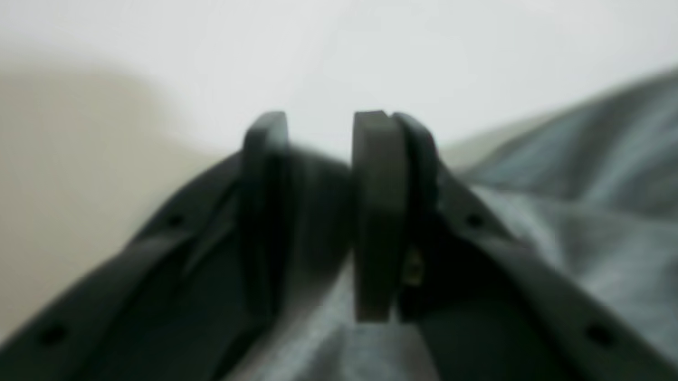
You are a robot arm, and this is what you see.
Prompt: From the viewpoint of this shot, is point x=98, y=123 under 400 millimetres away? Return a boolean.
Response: True

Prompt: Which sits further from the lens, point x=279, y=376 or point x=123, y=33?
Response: Point x=123, y=33.

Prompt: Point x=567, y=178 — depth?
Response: 176 millimetres.

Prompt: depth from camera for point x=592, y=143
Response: 176 millimetres.

